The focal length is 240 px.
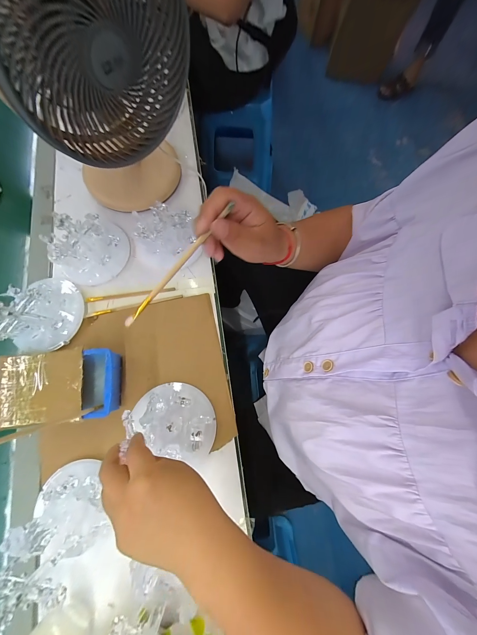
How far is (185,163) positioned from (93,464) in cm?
57.6

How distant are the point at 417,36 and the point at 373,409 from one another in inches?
93.65

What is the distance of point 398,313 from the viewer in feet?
0.698

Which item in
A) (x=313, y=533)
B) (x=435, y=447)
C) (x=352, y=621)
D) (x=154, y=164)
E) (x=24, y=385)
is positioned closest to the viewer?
(x=435, y=447)

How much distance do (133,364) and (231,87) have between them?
0.981 meters

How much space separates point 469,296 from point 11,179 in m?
0.773

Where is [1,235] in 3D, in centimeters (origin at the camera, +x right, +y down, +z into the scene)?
(-51.8, -18.0, 51.7)

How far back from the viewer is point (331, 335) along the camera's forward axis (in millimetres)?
253

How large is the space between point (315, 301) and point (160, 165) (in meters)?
0.391

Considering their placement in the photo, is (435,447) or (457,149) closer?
(435,447)

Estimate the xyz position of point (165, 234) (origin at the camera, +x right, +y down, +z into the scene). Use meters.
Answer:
(-0.121, -0.138, 0.391)

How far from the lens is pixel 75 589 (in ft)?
1.059

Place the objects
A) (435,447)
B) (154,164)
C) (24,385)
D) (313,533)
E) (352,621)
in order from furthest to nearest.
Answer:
(313,533) > (154,164) > (24,385) > (352,621) > (435,447)

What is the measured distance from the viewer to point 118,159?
1.109 feet

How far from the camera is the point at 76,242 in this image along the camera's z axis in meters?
0.368

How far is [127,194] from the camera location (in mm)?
444

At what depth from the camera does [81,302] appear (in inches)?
16.67

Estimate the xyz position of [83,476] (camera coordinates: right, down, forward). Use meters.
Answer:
(-0.226, 0.233, 0.345)

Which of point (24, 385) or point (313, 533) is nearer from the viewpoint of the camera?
point (24, 385)

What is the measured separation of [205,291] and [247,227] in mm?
208

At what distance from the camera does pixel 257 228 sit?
250mm

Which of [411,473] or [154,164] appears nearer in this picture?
[411,473]

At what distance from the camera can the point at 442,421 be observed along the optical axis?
0.169 meters
